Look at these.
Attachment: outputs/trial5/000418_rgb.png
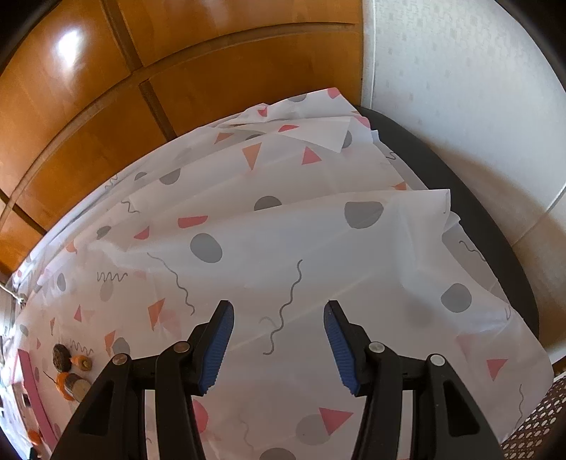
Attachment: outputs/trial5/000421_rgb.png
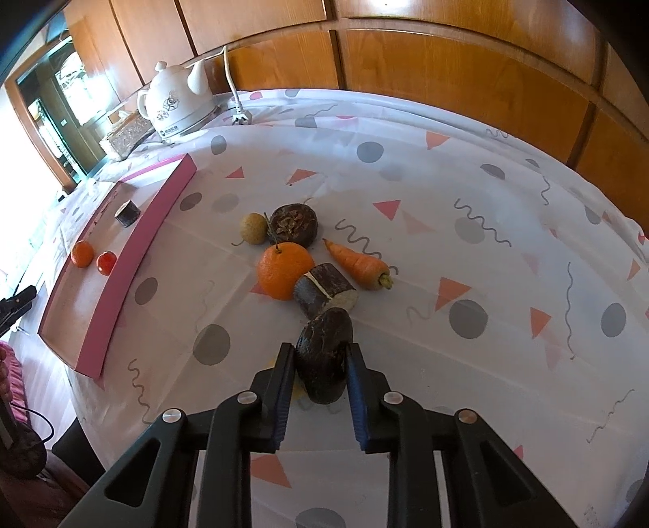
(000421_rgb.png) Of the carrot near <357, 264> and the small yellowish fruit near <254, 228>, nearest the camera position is the carrot.
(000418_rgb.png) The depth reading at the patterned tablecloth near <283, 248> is 7.0 in.
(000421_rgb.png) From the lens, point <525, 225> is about 6.6 in away.
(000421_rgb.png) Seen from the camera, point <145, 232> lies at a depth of 8.7 in.
